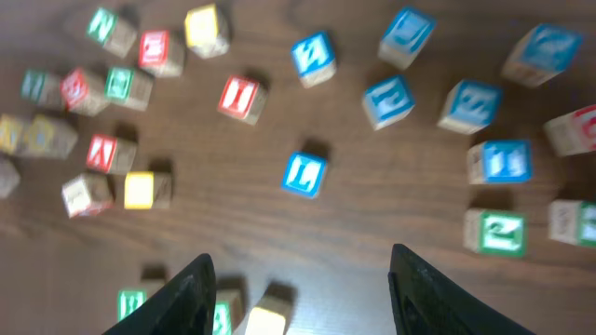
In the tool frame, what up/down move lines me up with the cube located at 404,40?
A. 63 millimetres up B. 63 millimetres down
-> A. 63 millimetres up
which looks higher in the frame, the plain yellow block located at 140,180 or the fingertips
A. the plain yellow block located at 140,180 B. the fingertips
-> A. the plain yellow block located at 140,180
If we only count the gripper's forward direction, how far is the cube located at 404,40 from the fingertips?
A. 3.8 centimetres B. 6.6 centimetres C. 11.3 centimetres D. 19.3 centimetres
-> D. 19.3 centimetres
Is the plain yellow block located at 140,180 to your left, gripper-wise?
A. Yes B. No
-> A. Yes
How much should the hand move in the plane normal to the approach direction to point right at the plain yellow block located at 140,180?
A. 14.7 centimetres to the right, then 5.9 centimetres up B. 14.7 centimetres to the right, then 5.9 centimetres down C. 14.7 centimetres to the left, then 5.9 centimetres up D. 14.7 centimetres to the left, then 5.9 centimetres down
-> D. 14.7 centimetres to the left, then 5.9 centimetres down
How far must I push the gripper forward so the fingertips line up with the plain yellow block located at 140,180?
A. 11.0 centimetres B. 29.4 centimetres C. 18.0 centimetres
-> C. 18.0 centimetres
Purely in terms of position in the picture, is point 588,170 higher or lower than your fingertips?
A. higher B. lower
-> A. higher
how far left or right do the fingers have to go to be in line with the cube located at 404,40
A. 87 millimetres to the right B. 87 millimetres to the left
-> A. 87 millimetres to the right
